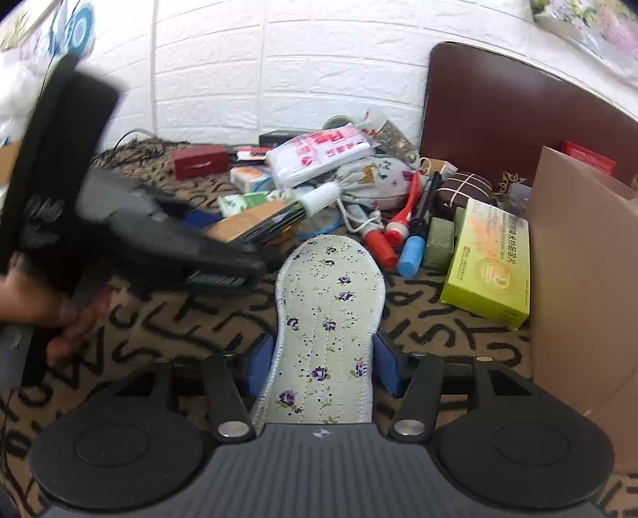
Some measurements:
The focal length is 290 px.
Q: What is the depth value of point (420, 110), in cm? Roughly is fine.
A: about 40 centimetres
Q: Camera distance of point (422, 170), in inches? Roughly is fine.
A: about 15 inches
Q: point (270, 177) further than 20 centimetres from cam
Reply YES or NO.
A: YES
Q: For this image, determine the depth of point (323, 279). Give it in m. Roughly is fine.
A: about 0.17 metres
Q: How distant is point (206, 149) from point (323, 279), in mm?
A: about 310 millimetres
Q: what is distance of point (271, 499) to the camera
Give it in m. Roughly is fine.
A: about 0.04 metres
